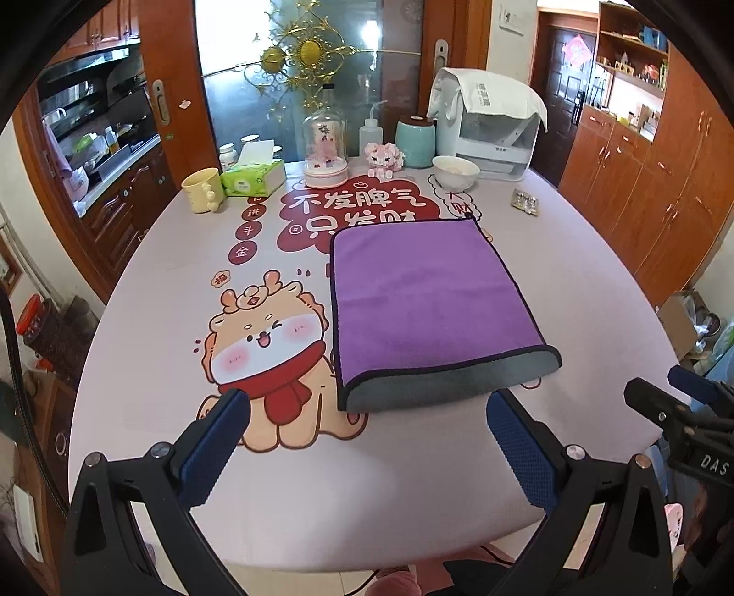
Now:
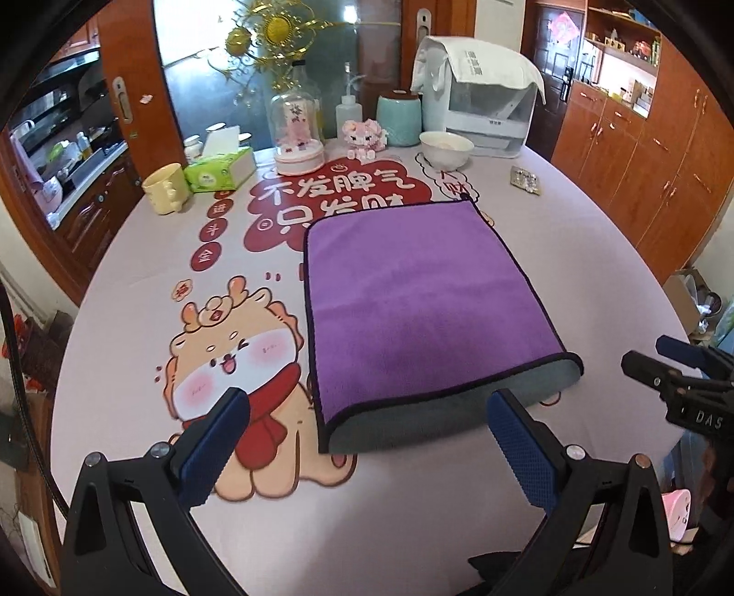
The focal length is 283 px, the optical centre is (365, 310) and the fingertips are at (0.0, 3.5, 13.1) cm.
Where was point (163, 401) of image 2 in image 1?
[201, 368]
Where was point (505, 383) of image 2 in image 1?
[492, 367]
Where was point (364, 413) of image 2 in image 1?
[375, 379]
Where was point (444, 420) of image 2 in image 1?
[441, 391]
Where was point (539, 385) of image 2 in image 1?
[521, 370]
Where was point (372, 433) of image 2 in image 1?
[382, 396]
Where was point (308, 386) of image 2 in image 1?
[331, 358]
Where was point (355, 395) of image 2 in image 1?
[369, 365]
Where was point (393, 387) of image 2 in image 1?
[400, 361]
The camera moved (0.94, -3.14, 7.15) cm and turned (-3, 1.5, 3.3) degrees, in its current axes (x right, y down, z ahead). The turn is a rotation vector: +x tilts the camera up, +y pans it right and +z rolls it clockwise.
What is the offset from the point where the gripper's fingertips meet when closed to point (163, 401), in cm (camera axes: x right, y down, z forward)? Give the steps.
In image 1: (201, 368)
Lens distortion: too large to triangulate
Depth by eye ≈ 25.1 cm
Right of the camera ≈ -23.2 cm
Down from the camera ≈ 10.5 cm
Offset = (right, down, depth) − fingertips = (-23.2, 10.5, 25.1) − (0.0, 3.5, 13.1) = (-23.2, 7.0, 12.0) cm
Between the fingers? no
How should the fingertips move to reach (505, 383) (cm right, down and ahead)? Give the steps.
In image 1: (492, 367)
Lens distortion: too large to triangulate
Depth by eye ≈ 25.0 cm
Right of the camera ≈ 14.0 cm
Down from the camera ≈ 7.3 cm
Offset = (right, down, depth) − fingertips = (14.0, 7.3, 25.0) − (0.0, 3.5, 13.1) = (14.0, 3.8, 11.9) cm
Between the fingers? no
